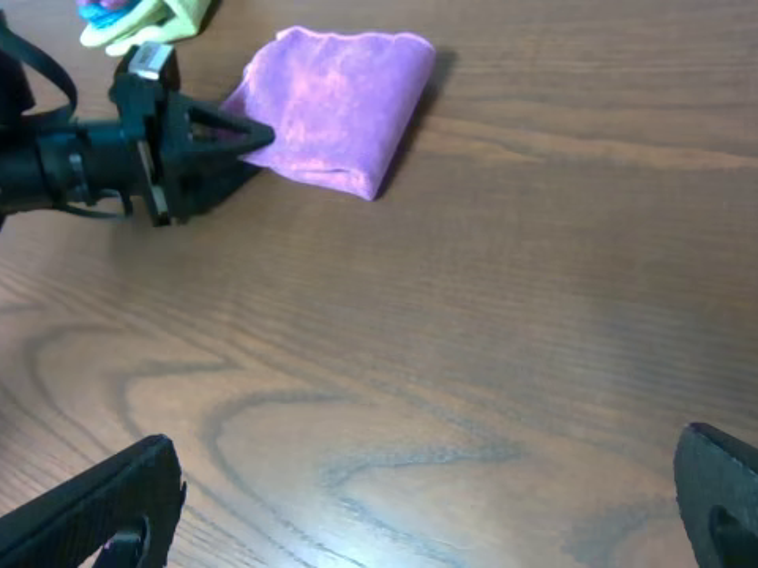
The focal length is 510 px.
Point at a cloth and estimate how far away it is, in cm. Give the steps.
Location: (330, 87)
Edges: (287, 177), (349, 37)
Apparent size = sqrt((349 - 287)^2 + (177 - 37)^2) = 153 px
Physical size ≈ 12.2 cm
Distance from the camera = focal length * physical size / apparent size = 510 * 12.2 / 153 = 40.7 cm
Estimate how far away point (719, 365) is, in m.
0.251
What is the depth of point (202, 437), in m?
0.330
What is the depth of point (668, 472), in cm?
23.9
